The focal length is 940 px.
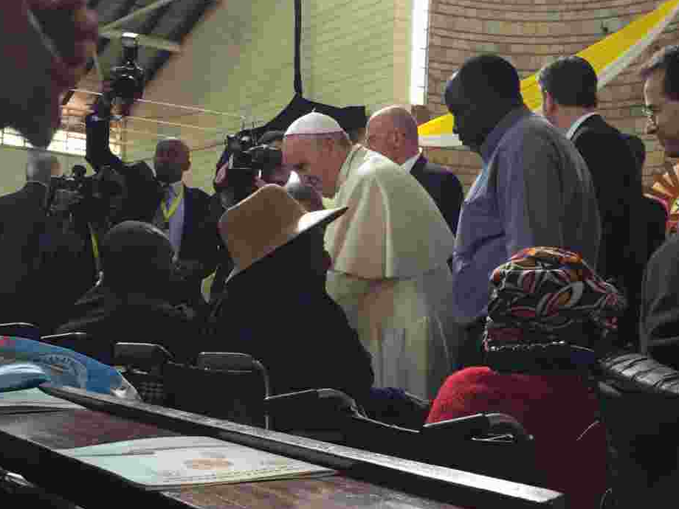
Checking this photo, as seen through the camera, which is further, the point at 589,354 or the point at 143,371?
the point at 143,371

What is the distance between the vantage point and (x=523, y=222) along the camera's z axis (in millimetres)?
2610

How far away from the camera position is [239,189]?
152 inches

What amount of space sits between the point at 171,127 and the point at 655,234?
211 cm

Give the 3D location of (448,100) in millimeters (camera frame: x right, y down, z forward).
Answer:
(334, -472, 2888)

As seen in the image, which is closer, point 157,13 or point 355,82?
point 157,13

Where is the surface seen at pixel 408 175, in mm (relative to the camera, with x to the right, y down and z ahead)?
(244, -278, 3331)

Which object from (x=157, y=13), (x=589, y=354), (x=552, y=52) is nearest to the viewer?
(x=157, y=13)

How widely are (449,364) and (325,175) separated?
1061 millimetres

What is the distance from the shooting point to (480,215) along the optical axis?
278 centimetres

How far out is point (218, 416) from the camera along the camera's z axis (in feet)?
7.21

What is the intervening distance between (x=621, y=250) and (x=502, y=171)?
2.01ft

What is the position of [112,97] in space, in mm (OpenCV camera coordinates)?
(-161, -112, 672)

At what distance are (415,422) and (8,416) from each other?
112 cm

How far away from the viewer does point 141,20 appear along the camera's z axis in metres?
1.10

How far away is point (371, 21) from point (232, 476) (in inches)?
267

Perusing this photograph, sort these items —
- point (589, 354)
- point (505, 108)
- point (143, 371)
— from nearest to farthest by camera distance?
point (589, 354) → point (143, 371) → point (505, 108)

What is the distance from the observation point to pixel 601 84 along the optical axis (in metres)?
5.95

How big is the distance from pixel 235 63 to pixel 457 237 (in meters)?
5.84

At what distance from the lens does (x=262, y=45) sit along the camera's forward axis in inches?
334

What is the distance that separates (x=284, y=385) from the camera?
2.32 meters

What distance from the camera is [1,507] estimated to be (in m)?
1.51
